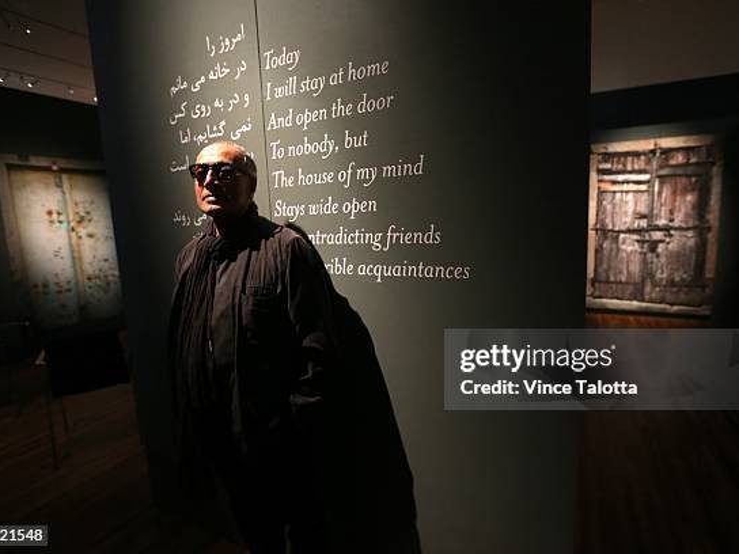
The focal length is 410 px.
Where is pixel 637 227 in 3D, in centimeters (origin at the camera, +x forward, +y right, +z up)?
(601, 390, 72)

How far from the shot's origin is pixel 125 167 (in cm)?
221

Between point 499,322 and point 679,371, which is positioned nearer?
point 499,322

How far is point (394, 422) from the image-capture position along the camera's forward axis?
1.69 m

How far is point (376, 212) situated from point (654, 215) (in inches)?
235

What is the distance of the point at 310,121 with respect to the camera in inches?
63.7

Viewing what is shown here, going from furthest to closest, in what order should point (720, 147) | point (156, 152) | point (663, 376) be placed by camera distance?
point (720, 147) > point (663, 376) > point (156, 152)

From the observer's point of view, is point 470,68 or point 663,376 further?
point 663,376

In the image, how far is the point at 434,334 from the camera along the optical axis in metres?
1.55

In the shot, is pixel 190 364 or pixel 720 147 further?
pixel 720 147

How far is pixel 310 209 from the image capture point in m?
1.67

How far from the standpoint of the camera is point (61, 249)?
221 inches

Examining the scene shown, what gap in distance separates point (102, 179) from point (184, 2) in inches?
206

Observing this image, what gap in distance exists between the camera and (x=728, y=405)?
348 centimetres

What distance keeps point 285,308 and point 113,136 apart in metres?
1.60

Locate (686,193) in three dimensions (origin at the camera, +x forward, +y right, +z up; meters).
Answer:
(5.71, 4.38, 1.15)

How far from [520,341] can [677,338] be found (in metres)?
4.90

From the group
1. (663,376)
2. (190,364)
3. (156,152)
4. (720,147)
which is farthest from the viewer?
(720,147)

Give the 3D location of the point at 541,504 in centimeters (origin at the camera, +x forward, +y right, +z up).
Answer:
(149, 62, -82)

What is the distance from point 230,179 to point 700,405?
411cm

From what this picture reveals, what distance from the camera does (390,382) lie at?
1.67 metres

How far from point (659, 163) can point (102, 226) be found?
8.04 meters

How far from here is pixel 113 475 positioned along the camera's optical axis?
2.79m
